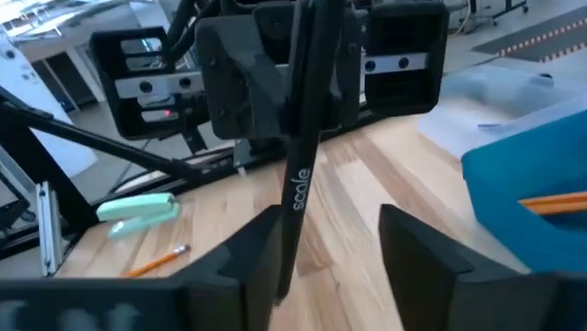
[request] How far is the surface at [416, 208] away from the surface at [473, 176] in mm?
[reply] 85 mm.
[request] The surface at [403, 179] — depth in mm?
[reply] 394 mm.
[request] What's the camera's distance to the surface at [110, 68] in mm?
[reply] 155 mm.
